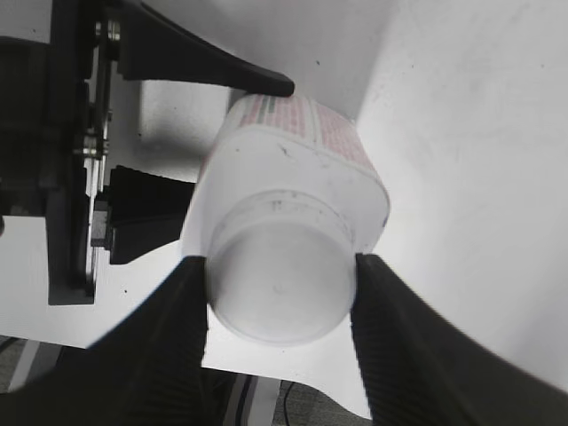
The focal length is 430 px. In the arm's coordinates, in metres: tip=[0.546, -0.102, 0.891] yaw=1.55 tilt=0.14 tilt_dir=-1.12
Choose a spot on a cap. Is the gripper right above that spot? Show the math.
Cap: at (276, 280)
Where the gripper would land: (281, 288)
Offset right in the picture ≈ 0.000 m
Offset up in the picture ≈ 0.009 m
Picture right, in the arm's axes = (cos(yaw), sin(yaw)) = (cos(1.55), sin(1.55)) = (0.021, 1.000)
Picture up, in the arm's axes = (-sin(yaw), cos(yaw)) = (-1.000, 0.021)
Move = offset right * picture right + offset up * picture up = 0.000 * (0.021, 1.000) + 0.009 * (-1.000, 0.021) = (-0.009, 0.000) m
Target = tip + move = (0.546, -0.102) + (-0.009, 0.000) = (0.537, -0.102) m
Length of the move = sqrt((-0.009)^2 + 0.000^2) = 0.009 m
Lined up (within 0.02 m)? 0.009 < 0.02, so yes
